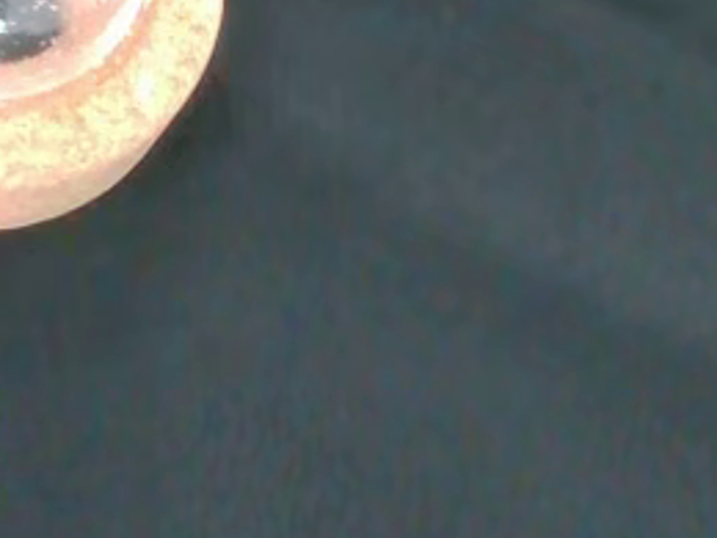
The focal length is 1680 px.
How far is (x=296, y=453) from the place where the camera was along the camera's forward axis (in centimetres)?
30.0

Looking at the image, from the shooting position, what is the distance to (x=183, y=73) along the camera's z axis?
27.9 cm

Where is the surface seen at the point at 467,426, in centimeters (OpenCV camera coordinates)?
(2.0, 2.9, 31.3)

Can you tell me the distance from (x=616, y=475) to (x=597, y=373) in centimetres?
1.9

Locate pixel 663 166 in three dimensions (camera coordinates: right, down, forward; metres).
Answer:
(0.062, -0.021, 0.340)

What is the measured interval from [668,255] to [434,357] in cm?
5.6

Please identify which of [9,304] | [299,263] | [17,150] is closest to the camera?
[17,150]

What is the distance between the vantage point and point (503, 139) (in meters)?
0.329

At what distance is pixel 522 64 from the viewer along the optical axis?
0.334 metres

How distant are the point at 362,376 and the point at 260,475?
2.7 cm

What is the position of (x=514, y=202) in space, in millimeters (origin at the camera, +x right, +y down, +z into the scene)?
(30, -13, 327)

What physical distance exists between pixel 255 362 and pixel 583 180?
0.079m

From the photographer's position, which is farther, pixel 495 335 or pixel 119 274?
pixel 495 335

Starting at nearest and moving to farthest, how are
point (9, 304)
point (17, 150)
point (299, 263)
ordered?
point (17, 150), point (9, 304), point (299, 263)

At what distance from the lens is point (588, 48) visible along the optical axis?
34.0 cm

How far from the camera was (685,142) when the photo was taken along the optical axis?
34.4 centimetres

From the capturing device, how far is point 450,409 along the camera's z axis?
1.025 feet

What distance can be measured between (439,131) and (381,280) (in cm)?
3.3

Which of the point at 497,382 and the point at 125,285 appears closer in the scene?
the point at 125,285

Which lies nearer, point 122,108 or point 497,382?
point 122,108

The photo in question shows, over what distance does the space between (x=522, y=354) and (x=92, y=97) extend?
99 mm

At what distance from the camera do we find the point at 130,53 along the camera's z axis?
275mm

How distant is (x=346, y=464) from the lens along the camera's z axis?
0.303 metres
